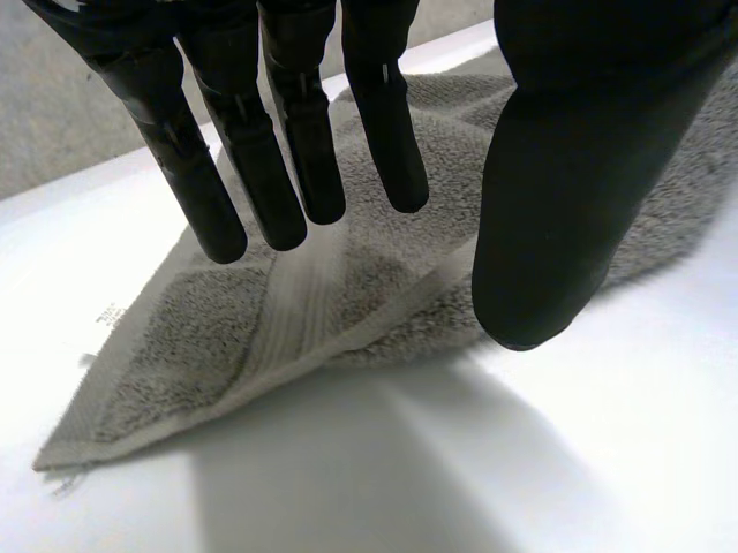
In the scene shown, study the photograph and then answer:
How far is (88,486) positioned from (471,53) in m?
0.69

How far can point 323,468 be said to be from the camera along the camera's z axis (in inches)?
8.86

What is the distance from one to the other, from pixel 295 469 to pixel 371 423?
0.147ft

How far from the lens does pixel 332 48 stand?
27.25 inches

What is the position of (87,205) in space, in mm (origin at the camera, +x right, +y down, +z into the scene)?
(-298, -79, 472)

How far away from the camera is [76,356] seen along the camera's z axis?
295 millimetres

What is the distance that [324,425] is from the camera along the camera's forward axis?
0.24m

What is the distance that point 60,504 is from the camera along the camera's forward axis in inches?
8.78

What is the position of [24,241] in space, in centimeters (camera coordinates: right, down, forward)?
(-32.3, -3.7, 42.0)

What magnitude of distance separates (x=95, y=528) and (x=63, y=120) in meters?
0.55

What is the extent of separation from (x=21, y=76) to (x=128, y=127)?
120mm

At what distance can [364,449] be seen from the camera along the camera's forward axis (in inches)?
9.04

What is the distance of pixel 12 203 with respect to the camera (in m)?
0.52

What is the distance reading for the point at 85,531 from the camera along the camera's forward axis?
213 millimetres

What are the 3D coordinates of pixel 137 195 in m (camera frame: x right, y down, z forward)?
(-0.245, -0.090, 0.475)

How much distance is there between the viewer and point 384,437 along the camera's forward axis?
23.3cm
